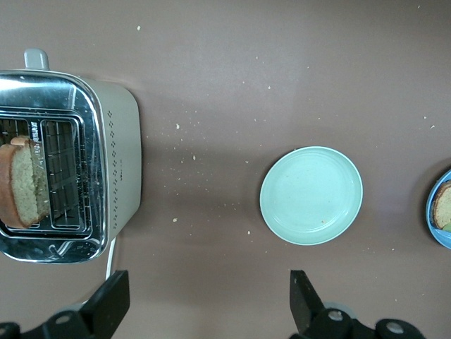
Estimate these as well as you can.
What about the bread slice seen at [24, 192], within 130 mm of the jaw tips?
(A) No
(B) Yes
-> A
tool tip to the blue plate seen at [312, 190], distance please
(A) 240 mm
(B) 1222 mm
(C) 413 mm
(D) 710 mm
-> C
Determine the lateral and vertical displacement of the end effector required to align it with the toaster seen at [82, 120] in the gripper's frame.
(A) right: 163 mm, up: 110 mm
(B) left: 163 mm, down: 110 mm
(C) right: 163 mm, down: 110 mm
(D) left: 163 mm, up: 110 mm
-> D
How far forward is the toaster, measured from the fingertips along where the gripper points?
(A) 310 mm
(B) 572 mm
(C) 1058 mm
(D) 167 mm
-> D
